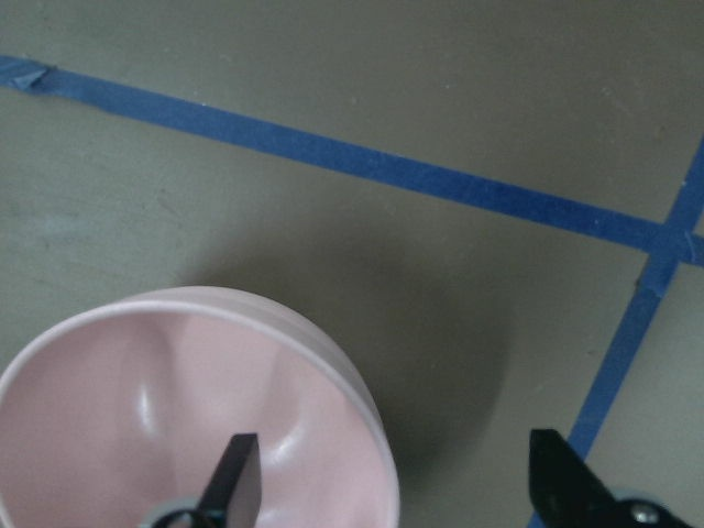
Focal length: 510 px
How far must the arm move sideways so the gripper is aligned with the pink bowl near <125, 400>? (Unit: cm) left: 9.5 centimeters
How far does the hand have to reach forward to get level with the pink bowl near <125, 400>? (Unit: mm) approximately 25 millimeters
